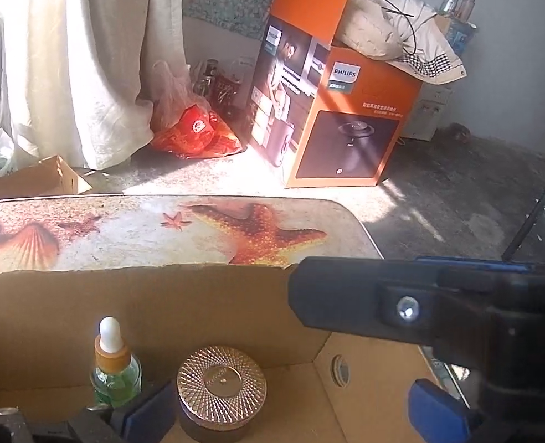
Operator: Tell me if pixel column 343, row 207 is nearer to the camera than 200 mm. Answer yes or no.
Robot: no
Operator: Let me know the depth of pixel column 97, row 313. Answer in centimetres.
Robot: The depth is 22.6 cm.
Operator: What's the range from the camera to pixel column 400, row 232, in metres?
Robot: 1.420 m from the camera.
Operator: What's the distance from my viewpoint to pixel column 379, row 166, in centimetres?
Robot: Its depth is about 157.0 cm.
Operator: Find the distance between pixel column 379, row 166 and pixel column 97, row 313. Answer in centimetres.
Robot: About 146.6 cm, straight-line.
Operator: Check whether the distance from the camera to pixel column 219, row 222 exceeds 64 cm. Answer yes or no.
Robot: no
